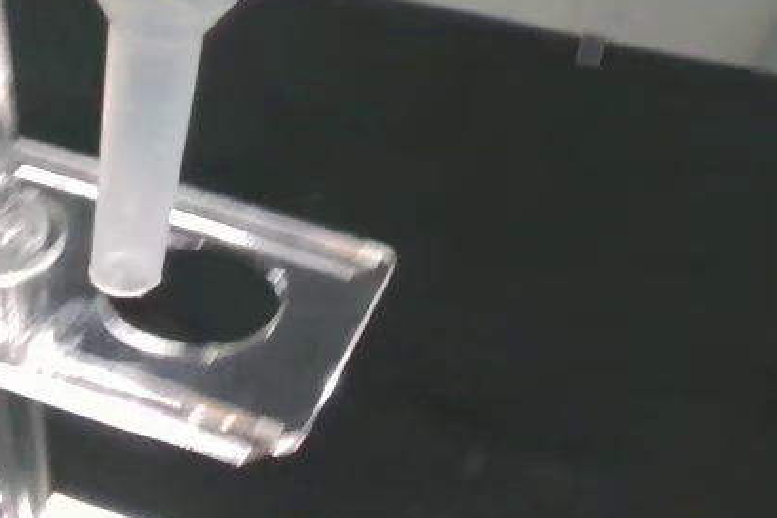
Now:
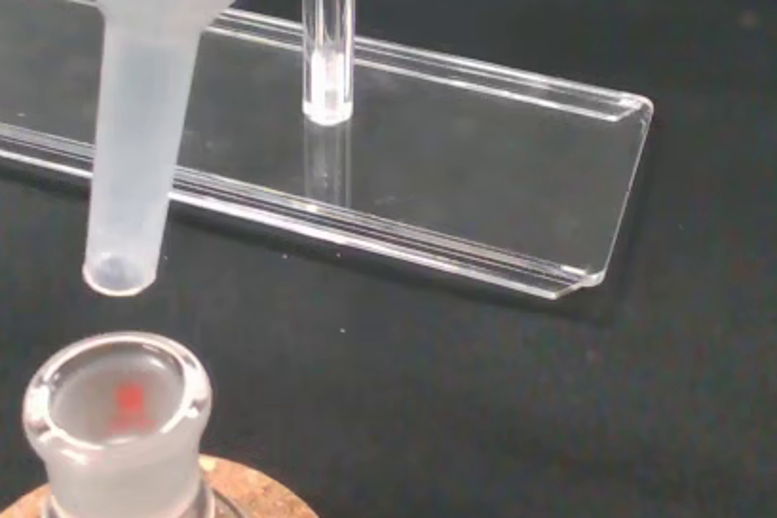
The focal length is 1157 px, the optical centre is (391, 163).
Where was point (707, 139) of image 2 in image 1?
out of view
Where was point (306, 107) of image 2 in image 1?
out of view
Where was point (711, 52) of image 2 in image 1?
out of view
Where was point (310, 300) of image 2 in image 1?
out of view
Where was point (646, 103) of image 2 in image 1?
out of view
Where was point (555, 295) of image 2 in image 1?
out of view
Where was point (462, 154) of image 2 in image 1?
out of view
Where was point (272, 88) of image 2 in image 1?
out of view
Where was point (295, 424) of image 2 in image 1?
out of view
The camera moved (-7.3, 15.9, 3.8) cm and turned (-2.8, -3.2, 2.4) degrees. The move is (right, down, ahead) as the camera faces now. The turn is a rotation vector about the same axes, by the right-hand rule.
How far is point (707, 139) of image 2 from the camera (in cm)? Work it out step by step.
Match in image 1: out of view, so can't triangulate
Depth: about 38.7 cm
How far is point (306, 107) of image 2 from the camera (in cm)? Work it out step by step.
Match in image 1: out of view, so can't triangulate
Depth: about 37.7 cm
